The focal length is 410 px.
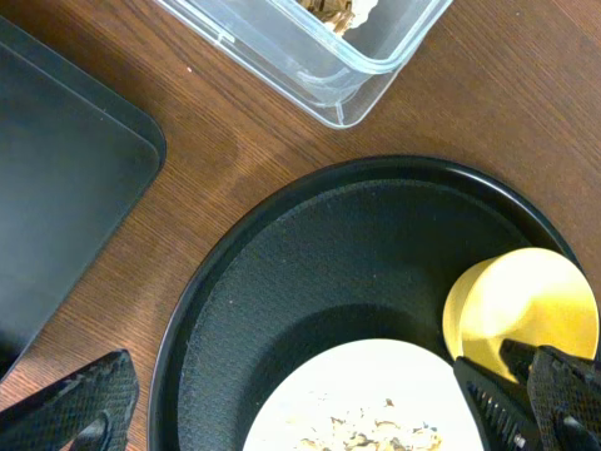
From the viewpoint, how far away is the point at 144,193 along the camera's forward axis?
287 millimetres

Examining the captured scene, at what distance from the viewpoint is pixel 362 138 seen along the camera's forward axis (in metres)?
0.32

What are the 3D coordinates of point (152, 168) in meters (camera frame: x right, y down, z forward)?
(-0.100, -0.039, 0.286)

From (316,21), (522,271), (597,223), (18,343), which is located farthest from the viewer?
(597,223)

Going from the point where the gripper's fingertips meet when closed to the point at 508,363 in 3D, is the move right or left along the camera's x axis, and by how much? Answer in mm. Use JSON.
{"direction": "right", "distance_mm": 131}

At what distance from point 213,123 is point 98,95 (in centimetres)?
7.5

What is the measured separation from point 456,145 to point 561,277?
0.433ft

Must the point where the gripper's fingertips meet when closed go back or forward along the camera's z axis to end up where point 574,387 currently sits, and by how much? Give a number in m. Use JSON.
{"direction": "back", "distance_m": 0.021}

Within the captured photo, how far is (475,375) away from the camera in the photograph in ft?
0.73

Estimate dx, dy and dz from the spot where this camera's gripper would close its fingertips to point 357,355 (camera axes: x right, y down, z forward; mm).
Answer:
(34, 61, 201)

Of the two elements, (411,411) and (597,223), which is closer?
(411,411)

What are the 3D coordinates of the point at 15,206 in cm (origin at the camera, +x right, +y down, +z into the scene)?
(-17.9, -1.2, 27.1)

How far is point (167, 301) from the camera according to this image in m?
0.29

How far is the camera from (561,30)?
35.4 cm

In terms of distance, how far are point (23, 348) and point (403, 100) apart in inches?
12.45

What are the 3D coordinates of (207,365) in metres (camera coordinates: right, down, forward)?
(-0.064, 0.097, 0.289)

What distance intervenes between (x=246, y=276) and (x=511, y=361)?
189mm

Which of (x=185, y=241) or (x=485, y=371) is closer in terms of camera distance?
(x=485, y=371)

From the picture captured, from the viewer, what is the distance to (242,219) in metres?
0.28

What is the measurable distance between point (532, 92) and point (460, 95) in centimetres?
7.5

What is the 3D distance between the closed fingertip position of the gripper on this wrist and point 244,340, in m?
0.21

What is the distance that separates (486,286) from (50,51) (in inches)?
13.40

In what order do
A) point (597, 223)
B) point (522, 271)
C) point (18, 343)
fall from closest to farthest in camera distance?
point (18, 343) → point (522, 271) → point (597, 223)

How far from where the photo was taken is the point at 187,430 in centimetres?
28.5

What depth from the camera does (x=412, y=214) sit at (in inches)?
12.51

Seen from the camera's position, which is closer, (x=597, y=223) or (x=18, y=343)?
(x=18, y=343)

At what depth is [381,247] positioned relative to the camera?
0.31 metres
